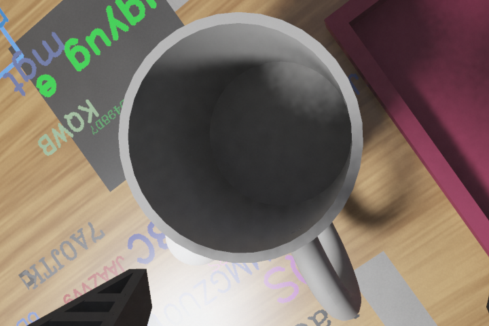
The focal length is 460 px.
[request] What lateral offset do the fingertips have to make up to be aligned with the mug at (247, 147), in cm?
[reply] Left: 2.6 cm
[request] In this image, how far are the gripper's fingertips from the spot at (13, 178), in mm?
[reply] 192 mm
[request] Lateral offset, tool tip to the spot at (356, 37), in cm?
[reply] Right: 2.1 cm
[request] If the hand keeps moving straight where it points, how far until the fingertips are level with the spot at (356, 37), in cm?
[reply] 10.2 cm
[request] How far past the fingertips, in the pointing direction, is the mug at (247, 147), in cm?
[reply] 10.4 cm
